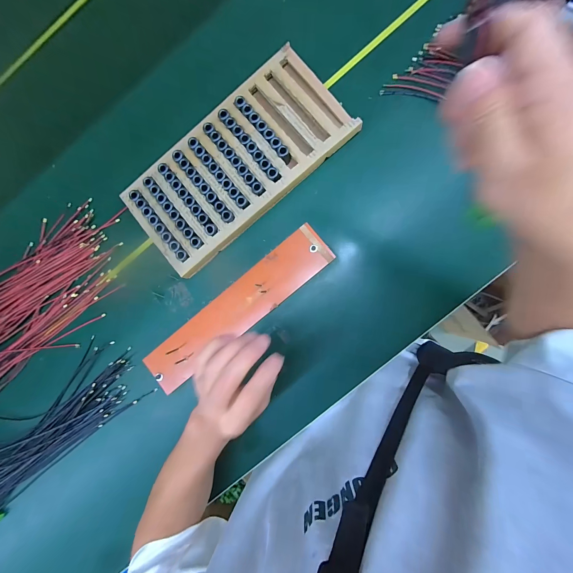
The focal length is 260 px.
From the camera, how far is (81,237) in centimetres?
44.5

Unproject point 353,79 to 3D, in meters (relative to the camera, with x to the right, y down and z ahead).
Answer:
(0.107, -0.330, 0.406)

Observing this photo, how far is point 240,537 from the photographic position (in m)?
0.278

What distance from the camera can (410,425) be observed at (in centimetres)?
26.7

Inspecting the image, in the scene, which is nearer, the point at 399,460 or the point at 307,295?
the point at 399,460

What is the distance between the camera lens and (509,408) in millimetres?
218

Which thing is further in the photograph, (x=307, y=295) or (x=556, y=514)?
(x=307, y=295)

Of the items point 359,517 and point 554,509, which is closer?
point 554,509

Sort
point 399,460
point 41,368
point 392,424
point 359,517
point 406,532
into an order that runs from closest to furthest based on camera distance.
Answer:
point 406,532
point 359,517
point 399,460
point 392,424
point 41,368

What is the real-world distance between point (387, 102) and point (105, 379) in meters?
0.640

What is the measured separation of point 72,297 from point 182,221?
0.248 meters

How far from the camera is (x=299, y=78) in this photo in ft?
1.317

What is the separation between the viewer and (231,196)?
39.0cm

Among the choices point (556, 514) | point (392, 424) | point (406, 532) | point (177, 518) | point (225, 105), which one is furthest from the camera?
point (225, 105)

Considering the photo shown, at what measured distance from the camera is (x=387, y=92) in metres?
0.399

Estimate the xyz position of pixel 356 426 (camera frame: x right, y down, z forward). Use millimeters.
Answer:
(85, 171, 313)

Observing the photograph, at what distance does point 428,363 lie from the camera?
38.0 centimetres

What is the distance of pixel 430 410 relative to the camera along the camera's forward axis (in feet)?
0.922

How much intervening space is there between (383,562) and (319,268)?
308mm

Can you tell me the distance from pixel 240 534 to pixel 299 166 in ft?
1.547

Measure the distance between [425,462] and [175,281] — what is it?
402mm

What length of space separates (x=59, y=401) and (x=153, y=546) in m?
0.293

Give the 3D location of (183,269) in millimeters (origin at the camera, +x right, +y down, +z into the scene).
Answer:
(-160, -27, 399)
